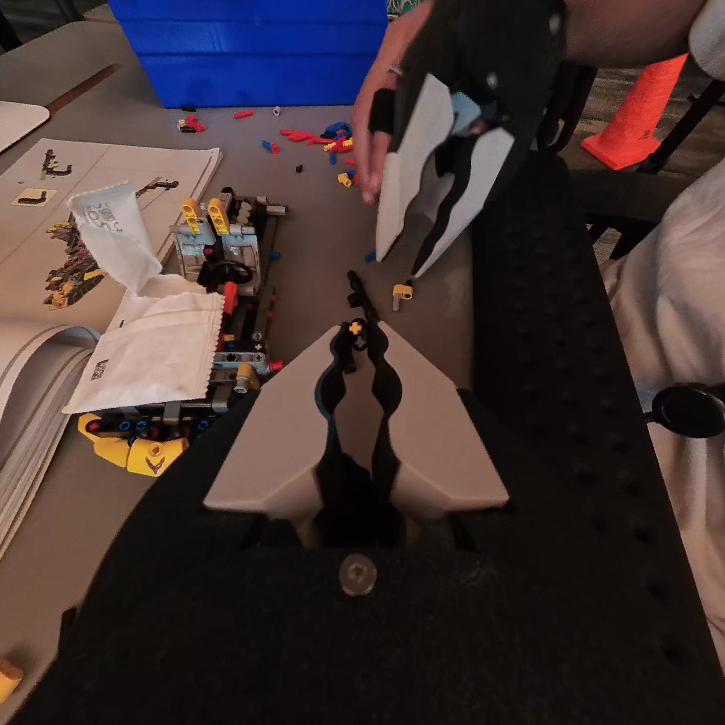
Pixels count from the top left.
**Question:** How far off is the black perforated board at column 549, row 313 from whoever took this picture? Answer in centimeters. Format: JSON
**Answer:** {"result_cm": 21}

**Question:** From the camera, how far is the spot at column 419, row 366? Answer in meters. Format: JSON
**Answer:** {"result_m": 0.11}

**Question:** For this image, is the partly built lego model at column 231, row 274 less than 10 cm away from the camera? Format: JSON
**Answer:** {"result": false}

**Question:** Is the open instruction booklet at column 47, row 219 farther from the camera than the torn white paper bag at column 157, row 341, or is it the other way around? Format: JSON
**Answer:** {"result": "open instruction booklet"}

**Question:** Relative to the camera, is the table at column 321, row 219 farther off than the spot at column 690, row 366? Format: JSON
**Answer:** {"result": true}

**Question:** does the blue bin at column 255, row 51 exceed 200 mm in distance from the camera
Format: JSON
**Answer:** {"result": true}

